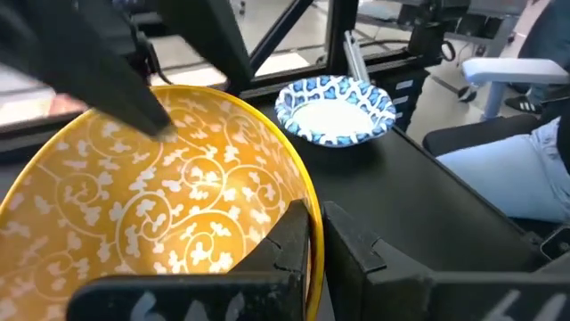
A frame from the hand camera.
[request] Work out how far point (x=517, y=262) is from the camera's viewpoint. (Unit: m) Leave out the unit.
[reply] 0.302
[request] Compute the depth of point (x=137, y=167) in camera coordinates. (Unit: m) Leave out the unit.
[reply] 0.140
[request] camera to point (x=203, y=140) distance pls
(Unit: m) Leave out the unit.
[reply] 0.139
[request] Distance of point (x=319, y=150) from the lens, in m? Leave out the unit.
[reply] 0.427
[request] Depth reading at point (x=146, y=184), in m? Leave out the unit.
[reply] 0.143
